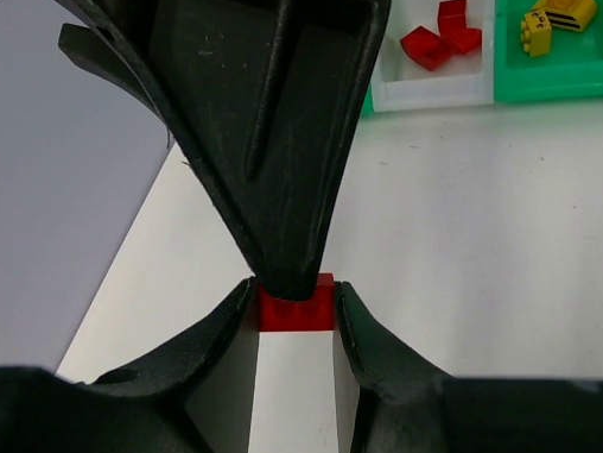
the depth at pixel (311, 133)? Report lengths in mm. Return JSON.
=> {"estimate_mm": 121}
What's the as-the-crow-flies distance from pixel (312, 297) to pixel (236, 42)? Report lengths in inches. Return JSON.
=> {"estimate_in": 2.9}
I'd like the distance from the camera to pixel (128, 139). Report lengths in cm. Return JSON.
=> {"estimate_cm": 56.2}
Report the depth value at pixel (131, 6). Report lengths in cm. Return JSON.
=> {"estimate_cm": 10.8}
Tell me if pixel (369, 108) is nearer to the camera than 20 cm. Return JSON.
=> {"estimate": false}
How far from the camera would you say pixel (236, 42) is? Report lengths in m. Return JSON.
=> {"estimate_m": 0.117}
